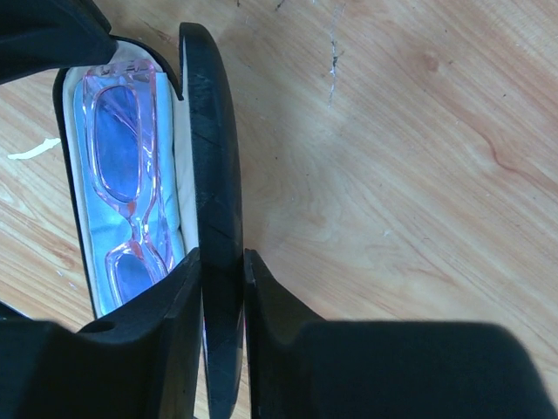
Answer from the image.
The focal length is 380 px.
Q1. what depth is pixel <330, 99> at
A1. 0.179 m.

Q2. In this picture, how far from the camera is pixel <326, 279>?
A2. 0.217 m.

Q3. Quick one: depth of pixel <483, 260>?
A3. 0.211 m.

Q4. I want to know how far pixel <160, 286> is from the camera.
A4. 0.097 m.

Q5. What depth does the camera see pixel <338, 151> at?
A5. 0.189 m.

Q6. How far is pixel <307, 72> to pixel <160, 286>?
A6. 0.123 m.

